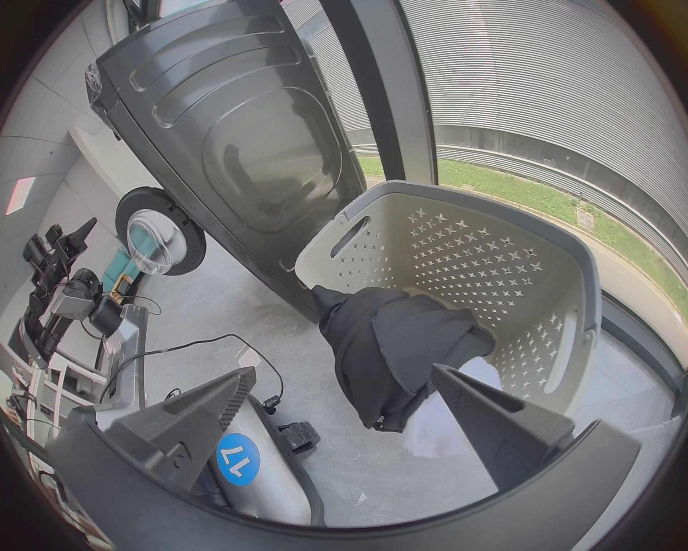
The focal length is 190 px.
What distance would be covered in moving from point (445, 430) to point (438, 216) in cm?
31.5

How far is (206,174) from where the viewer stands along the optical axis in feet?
0.804

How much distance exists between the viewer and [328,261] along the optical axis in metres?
0.338

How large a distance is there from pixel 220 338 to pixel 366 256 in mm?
812

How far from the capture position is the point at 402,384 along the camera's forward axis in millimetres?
141

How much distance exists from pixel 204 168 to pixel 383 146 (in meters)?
0.367

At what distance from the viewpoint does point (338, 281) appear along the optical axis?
0.378 meters

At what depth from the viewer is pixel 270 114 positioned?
10.80 inches

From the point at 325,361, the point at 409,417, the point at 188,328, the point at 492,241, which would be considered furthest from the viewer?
the point at 188,328

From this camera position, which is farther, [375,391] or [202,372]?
[202,372]

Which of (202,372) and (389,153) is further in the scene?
(202,372)

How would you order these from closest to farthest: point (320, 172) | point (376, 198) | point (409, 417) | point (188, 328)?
point (409, 417) → point (376, 198) → point (320, 172) → point (188, 328)

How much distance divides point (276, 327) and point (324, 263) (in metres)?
0.467

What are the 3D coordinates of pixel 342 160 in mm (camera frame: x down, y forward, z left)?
(-305, 447, 3)

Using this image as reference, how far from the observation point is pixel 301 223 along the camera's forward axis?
1.406 ft

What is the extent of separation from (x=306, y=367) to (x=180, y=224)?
720mm

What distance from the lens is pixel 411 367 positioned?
0.469ft

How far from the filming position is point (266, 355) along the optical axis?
2.048 feet

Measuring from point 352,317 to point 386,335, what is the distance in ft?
0.161

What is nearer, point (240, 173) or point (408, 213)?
point (240, 173)

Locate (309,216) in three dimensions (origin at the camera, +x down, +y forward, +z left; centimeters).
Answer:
(-14.3, 44.0, 8.2)

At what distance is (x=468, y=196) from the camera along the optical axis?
9.30 inches

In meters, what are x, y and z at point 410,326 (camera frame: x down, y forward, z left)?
(0.049, 0.172, -0.065)
